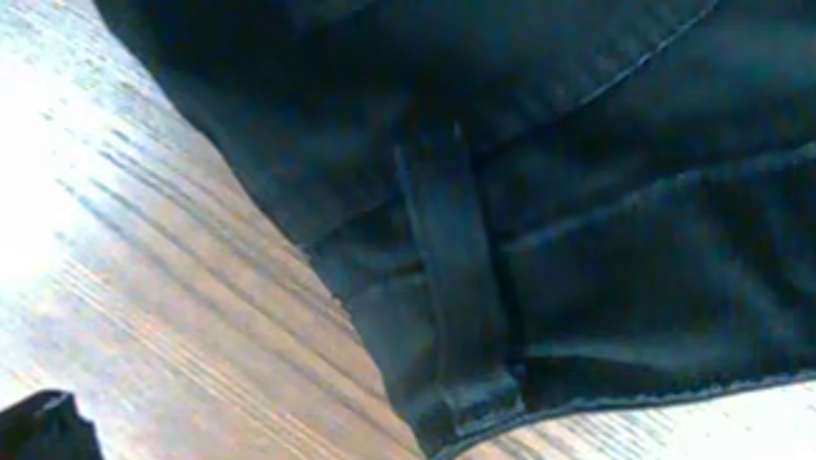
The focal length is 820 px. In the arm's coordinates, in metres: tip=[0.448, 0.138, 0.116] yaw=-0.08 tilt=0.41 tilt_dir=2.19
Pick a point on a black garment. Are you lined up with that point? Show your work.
Black garment: at (691, 13)
Where the gripper would land: (590, 226)
Error right in the picture ≈ 0.023 m
Error up in the picture ≈ 0.053 m
Picture right, in the arm's axes = (cos(yaw), sin(yaw)) = (cos(-0.08), sin(-0.08)) = (0.997, -0.080)
Picture up, in the arm's axes = (-sin(yaw), cos(yaw)) = (0.080, 0.997)
Move = error right × picture right + error up × picture up = 0.023 × (0.997, -0.080) + 0.053 × (0.080, 0.997) = (0.027, 0.051) m
New position = tip + move = (0.448, 0.138) + (0.027, 0.051) = (0.475, 0.189) m
Length of the move = √(0.027² + 0.051²) = 0.058 m
Lined up (within 0.02 m)? 0.058 ≥ 0.02, so no
